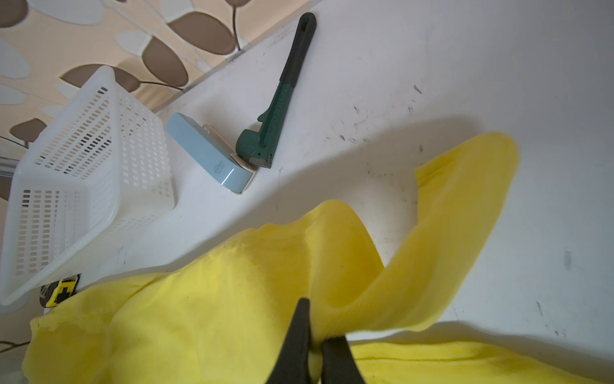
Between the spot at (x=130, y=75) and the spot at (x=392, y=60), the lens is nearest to the spot at (x=392, y=60).
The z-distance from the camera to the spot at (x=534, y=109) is 0.197 m.
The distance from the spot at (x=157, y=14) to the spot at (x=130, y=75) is 0.130 m.
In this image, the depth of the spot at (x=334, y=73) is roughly 0.291 m.
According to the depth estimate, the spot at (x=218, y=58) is 0.393 m from the camera.
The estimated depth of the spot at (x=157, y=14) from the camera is 0.314 m.
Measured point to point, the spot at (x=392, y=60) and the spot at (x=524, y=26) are 0.123 m apart.
